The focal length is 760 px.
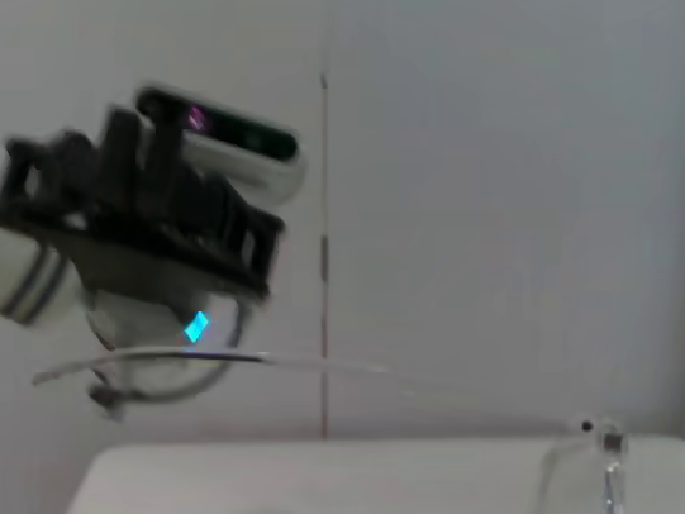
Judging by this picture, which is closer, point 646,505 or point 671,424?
point 646,505

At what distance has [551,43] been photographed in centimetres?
75.5

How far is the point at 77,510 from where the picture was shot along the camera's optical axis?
644 millimetres

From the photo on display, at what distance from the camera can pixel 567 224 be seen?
0.80 meters

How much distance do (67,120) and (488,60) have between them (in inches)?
16.02

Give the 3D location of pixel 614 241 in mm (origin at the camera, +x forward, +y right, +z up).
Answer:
(810, 283, 16)

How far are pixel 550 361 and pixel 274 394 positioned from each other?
302 mm

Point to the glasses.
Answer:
[218, 363]

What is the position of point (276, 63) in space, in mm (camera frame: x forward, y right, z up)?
(735, -63, 184)

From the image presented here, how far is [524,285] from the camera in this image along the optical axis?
816 mm

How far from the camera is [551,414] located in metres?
0.85

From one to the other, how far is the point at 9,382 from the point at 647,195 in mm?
683

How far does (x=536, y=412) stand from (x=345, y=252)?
0.28 metres

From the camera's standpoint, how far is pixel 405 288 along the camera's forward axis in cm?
80.5

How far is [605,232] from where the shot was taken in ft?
2.65

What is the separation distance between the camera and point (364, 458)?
751 millimetres
